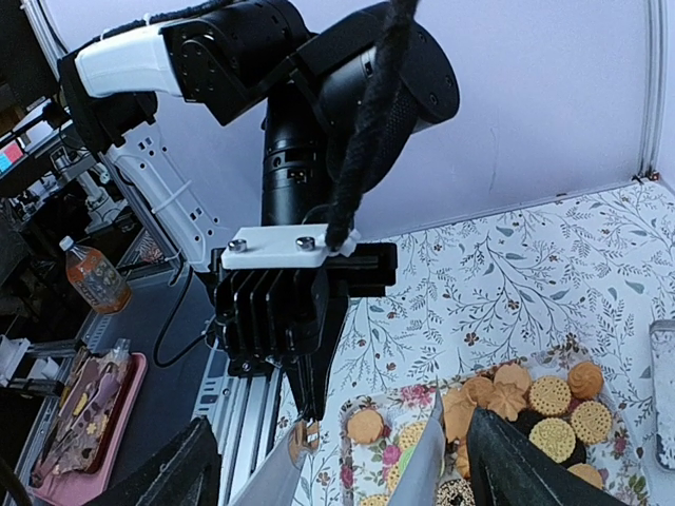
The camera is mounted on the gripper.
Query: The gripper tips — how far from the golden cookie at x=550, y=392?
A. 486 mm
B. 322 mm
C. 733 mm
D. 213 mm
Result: B. 322 mm
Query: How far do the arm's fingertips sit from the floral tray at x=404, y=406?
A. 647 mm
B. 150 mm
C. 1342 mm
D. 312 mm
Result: D. 312 mm
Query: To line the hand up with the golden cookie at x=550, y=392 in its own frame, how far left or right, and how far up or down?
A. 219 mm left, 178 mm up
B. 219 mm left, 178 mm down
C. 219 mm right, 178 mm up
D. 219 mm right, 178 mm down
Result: D. 219 mm right, 178 mm down
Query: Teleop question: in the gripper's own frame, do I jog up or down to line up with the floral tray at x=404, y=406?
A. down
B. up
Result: A. down
